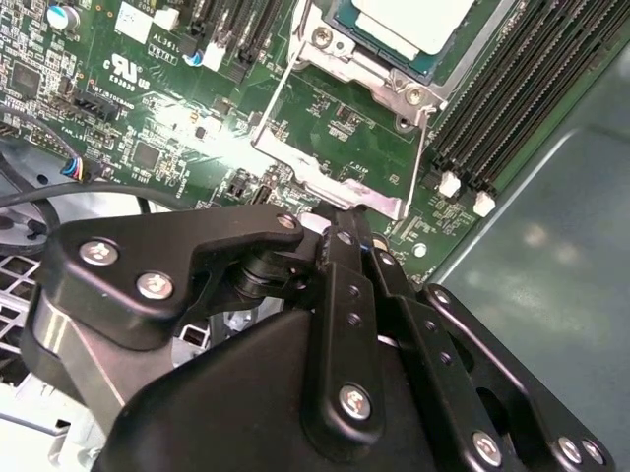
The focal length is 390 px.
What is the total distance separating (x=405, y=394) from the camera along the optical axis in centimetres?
8.0

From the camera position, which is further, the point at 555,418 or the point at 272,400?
the point at 555,418

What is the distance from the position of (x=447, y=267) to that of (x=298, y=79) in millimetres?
126

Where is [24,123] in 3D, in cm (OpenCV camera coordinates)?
(-13.7, -5.2, 18.3)

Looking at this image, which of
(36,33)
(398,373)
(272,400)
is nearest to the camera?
(272,400)

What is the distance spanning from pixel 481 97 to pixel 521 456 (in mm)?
145

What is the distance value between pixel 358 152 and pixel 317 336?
0.420ft

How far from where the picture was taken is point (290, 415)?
0.063 meters

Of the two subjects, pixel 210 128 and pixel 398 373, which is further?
pixel 210 128

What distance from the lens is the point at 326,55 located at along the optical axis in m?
0.165

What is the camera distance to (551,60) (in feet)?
0.545

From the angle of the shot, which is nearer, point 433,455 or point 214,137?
point 433,455

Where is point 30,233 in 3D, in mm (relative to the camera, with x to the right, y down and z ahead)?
(-166, 0, 226)

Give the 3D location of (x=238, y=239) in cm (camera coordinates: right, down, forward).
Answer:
(-1.8, 0.1, 9.6)

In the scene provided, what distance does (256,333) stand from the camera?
77mm

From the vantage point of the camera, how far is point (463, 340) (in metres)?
0.107

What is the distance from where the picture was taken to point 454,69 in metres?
0.169

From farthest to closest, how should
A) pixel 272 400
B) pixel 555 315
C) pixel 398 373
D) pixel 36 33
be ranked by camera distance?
1. pixel 36 33
2. pixel 555 315
3. pixel 398 373
4. pixel 272 400

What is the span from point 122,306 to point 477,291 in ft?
0.542

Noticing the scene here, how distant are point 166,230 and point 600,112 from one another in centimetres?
18.1

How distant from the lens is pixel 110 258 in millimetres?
70

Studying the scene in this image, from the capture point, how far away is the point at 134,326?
2.55 inches

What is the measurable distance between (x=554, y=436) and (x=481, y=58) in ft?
0.486
